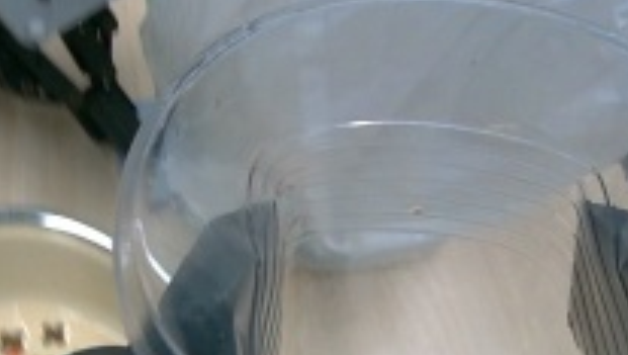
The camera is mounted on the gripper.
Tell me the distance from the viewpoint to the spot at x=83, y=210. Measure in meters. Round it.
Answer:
0.35 meters.
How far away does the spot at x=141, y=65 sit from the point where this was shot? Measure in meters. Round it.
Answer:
0.41 meters.
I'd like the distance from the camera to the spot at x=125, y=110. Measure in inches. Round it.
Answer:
13 inches.
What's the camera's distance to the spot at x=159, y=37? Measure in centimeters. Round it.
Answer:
28 centimeters.
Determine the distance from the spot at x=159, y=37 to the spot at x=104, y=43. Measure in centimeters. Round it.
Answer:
6 centimeters.
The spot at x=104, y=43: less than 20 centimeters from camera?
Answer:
No.
